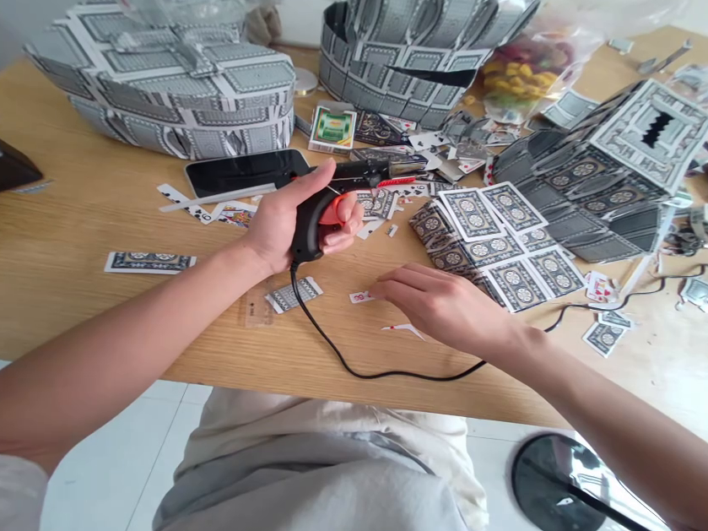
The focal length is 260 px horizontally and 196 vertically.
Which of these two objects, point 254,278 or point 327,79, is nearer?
point 254,278

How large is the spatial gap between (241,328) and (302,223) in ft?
0.524

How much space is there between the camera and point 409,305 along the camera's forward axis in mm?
239

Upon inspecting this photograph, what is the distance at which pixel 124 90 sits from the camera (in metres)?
0.216

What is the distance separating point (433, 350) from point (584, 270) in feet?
0.943

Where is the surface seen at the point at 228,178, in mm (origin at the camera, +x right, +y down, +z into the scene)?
(-188, -171, 377)

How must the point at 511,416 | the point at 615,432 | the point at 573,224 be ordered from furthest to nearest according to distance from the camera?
the point at 573,224 > the point at 511,416 > the point at 615,432

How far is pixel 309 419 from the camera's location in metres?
0.345

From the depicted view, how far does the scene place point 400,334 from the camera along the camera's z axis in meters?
0.308

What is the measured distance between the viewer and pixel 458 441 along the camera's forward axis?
0.431m

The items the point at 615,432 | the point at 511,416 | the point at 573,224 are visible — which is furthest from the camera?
the point at 573,224

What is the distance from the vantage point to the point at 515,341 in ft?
0.770

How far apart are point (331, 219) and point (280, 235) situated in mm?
48

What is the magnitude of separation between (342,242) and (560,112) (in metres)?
0.576

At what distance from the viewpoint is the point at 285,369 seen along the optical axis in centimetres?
27.0

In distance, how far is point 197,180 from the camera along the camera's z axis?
36.1 centimetres

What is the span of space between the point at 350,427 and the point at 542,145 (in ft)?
1.982

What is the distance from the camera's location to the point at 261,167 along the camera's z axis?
368 millimetres

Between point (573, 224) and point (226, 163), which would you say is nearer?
point (226, 163)

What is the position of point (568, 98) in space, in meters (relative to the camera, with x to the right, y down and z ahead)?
(0.394, -0.409, 0.514)

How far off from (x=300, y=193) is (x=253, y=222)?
0.175ft

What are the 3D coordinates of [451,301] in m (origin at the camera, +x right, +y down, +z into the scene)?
(0.081, 0.040, 0.229)
